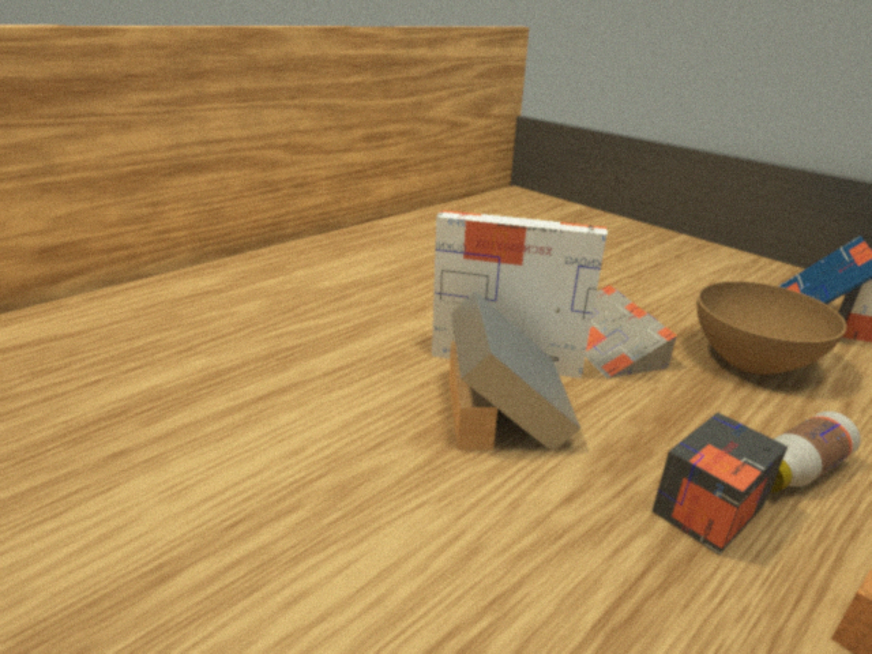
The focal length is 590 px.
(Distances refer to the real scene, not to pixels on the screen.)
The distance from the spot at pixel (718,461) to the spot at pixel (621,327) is 28.4 centimetres.
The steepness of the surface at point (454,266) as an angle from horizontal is 90°.
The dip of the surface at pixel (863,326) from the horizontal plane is 90°.
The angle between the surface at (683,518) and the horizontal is 90°.
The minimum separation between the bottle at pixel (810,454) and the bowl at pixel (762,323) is 7.8 centimetres.
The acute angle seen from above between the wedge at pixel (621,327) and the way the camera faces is 19°.
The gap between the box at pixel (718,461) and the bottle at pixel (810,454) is 0.9 centimetres.
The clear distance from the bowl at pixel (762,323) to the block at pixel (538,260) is 13.6 centimetres.
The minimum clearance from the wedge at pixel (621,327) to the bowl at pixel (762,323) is 3.8 centimetres.
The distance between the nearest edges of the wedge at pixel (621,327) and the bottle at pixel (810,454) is 15.3 centimetres.
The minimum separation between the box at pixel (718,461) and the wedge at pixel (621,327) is 15.4 centimetres.
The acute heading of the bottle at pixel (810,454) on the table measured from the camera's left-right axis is 32°.
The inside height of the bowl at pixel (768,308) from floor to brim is 6.6 centimetres.
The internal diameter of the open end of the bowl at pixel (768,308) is 14.8 centimetres.
